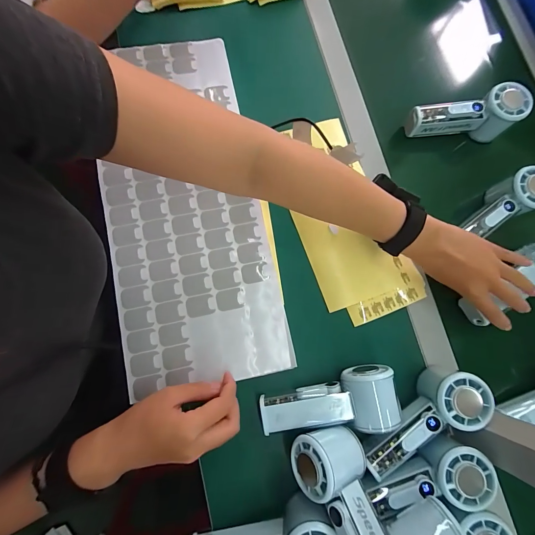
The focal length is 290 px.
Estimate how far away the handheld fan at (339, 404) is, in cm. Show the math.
Edge pixels: (259, 401), (398, 399)
Physical size ≈ 15.8 cm
Size in pixels = √((398 − 259)² + (401 − 399)²) = 139 px
Depth = focal length × physical size ÷ size in pixels = 290 × 15.8 ÷ 139 = 33.0 cm
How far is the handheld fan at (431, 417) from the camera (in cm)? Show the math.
Edge pixels: (365, 454), (490, 389)
Physical size ≈ 15.8 cm
Size in pixels = √((490 − 365)² + (454 − 389)²) = 141 px
Depth = focal length × physical size ÷ size in pixels = 290 × 15.8 ÷ 141 = 32.5 cm
